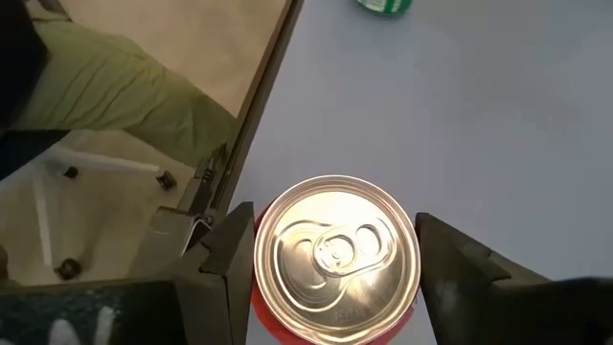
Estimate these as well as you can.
Which would the camera see as farther away: the point at (295, 152) or the point at (85, 303)?
[a] the point at (85, 303)
[b] the point at (295, 152)
[b] the point at (295, 152)
Is it the case that the point at (212, 326) is closer to the camera than the point at (99, 227)?
[a] No
[b] Yes
[b] Yes
the depth at the point at (370, 64)?
[a] 282 mm
[b] 139 mm
[a] 282 mm
the camera and the point at (407, 105) more than 600 mm apart?
[a] No
[b] Yes
[a] No
What's the distance from my viewpoint to the point at (477, 228)?
[a] 231 mm
[b] 403 mm
[c] 133 mm
[d] 76 mm
[a] 231 mm
dist the point at (370, 64) to the point at (407, 105)?
[a] 15 mm
[b] 52 mm
[c] 27 mm
[b] 52 mm
